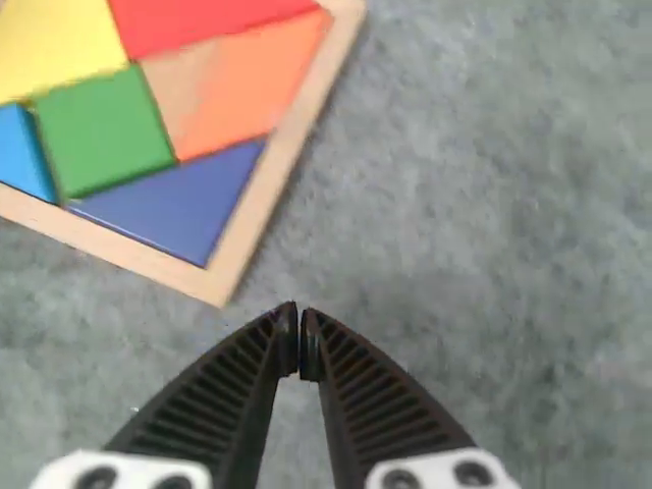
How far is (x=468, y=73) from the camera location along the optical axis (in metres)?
0.175

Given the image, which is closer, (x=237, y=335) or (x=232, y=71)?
(x=237, y=335)

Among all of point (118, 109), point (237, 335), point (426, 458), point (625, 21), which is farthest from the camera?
point (625, 21)

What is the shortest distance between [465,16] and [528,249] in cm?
9.2

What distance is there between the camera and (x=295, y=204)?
16.3cm

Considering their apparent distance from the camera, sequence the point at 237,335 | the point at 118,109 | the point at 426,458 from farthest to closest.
the point at 118,109 → the point at 237,335 → the point at 426,458

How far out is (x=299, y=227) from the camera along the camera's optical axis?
0.531ft

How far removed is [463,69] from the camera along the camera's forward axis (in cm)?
17.5

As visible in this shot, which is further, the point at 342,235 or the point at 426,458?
the point at 342,235

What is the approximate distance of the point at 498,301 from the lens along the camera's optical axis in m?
0.167

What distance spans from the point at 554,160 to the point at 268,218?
0.110 m

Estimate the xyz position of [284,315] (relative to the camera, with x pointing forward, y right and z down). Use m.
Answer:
(0.118, -0.013, 0.018)

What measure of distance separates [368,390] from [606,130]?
15.0 cm

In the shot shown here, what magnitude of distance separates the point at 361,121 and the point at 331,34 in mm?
31

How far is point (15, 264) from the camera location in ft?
0.487

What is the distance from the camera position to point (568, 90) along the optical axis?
179 mm

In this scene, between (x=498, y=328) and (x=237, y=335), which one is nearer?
(x=237, y=335)

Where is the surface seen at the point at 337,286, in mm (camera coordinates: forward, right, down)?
(161, 1, 15)

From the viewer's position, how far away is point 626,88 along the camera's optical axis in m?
0.182

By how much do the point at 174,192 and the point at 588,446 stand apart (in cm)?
16.8

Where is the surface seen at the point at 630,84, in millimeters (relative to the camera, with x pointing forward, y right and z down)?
(182, 117, -64)

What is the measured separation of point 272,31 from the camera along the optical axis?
15.8cm

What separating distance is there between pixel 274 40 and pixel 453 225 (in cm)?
9.1
